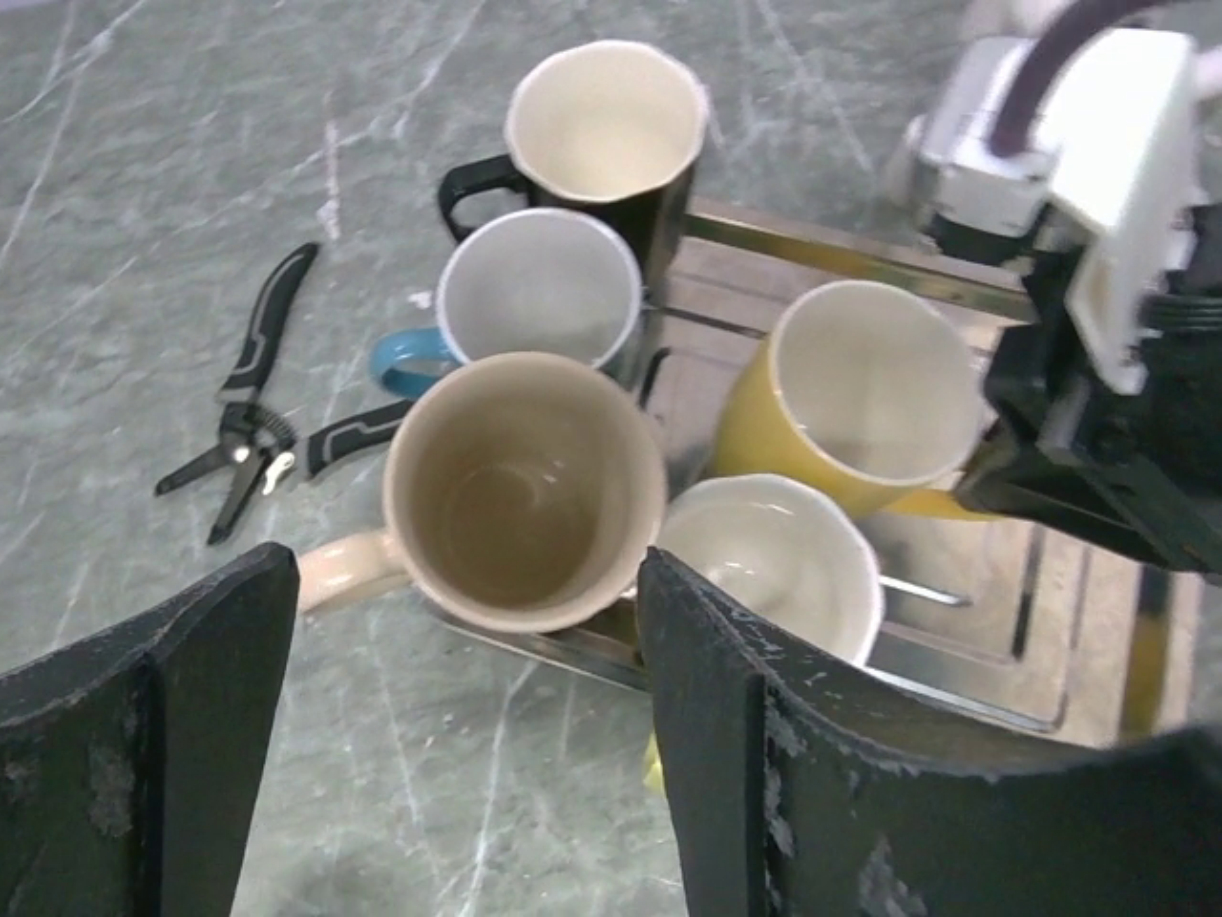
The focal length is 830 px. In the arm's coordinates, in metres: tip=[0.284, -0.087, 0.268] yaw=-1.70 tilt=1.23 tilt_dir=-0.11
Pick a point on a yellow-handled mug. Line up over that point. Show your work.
Yellow-handled mug: pixel (852, 415)
Spot straight below the gripper: (522, 682)
Offset right in the image ≈ 0.141 m
Offset up in the image ≈ 0.102 m
Image right, in the arm's axes = (cos(yaw), sin(yaw)) = (cos(-1.70), sin(-1.70)) = (-0.129, -0.992)
Image up, in the arm's axes = (-sin(yaw), cos(yaw)) = (0.992, -0.129)
Move = offset right × image right + offset up × image up = 0.141 × (-0.129, -0.992) + 0.102 × (0.992, -0.129) = (0.083, -0.153) m
Goal = tip + move = (0.284, -0.087) + (0.083, -0.153) = (0.367, -0.240) m
Length of the move = √(0.083² + (-0.153)²) = 0.174 m
Lined up already (within 0.02 m)? 0.174 ≥ 0.02, so no
